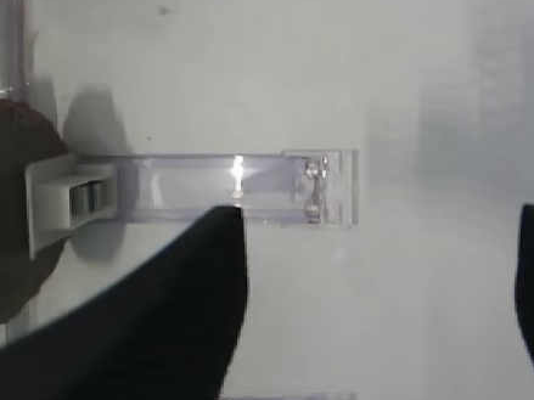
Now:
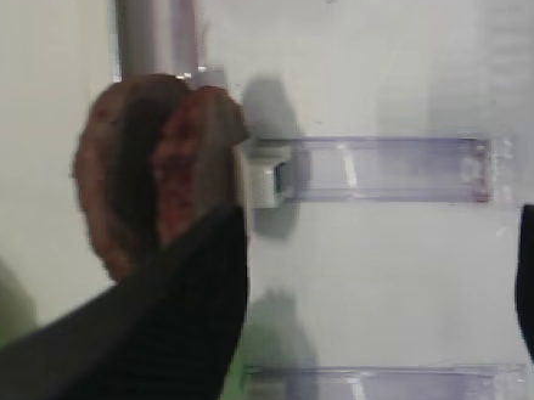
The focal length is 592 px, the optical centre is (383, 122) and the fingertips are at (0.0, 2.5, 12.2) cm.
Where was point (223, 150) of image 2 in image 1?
[16, 167]
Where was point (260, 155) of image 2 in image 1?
[78, 172]
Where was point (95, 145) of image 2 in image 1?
out of view
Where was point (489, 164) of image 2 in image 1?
[323, 183]
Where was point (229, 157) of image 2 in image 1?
[22, 175]
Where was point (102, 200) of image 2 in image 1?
out of view
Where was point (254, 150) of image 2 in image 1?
[73, 167]
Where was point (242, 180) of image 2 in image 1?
[27, 200]
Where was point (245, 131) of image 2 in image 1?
[63, 147]
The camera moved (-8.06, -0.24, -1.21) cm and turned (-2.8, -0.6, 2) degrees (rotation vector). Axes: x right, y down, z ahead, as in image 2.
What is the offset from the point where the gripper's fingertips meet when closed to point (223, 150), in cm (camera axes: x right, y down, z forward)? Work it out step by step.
Match in image 1: (16, 167)
Lens distortion: small
With the camera's turn undone = (16, 167) rotated by (2.8, 0.6, -2) degrees = (27, 150)
Shift in x = 27 - 223 = -196 px
Pixels from centre = 27 - 383 = -356 px
Depth = (focal length × move right - pixels from centre × move ahead) / shift = (592 × (-8.06) - (-356) × (-1.21)) / (-196) = (-4771.52 - 430.76) / (-196) = -5202.28 / (-196) = 26.5 cm
Right of the camera = (x - centre x) × depth / focal length = (223 - 383) × 26.5 / 592 = -7.2 cm
Down from the camera = (y - centre y) × depth / focal length = (150 - 122) × 26.5 / 592 = 1.3 cm
From the fingertips = (right, down, depth) - fingertips = (-7.2, 1.3, 26.5) - (0.0, 2.5, 12.2) = (-7.2, -1.2, 14.3) cm
Is that point where the fingertips would close? no
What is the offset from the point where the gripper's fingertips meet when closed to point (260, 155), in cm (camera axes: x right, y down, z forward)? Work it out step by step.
Match in image 1: (78, 172)
Lens distortion: small
With the camera's turn undone = (78, 172) rotated by (2.8, 0.6, -2) degrees = (88, 153)
Shift in x = 88 - 260 = -172 px
Pixels from centre = 88 - 383 = -295 px
Depth = (focal length × move right - pixels from centre × move ahead) / shift = (592 × (-8.06) - (-295) × (-1.21)) / (-172) = (-4771.52 - 356.95) / (-172) = -5128.47 / (-172) = 29.8 cm
Right of the camera = (x - centre x) × depth / focal length = (260 - 383) × 29.8 / 592 = -6.2 cm
Down from the camera = (y - centre y) × depth / focal length = (155 - 122) × 29.8 / 592 = 1.7 cm
From the fingertips = (right, down, depth) - fingertips = (-6.2, 1.7, 29.8) - (0.0, 2.5, 12.2) = (-6.2, -0.8, 17.6) cm
Is that point where the fingertips would close? no
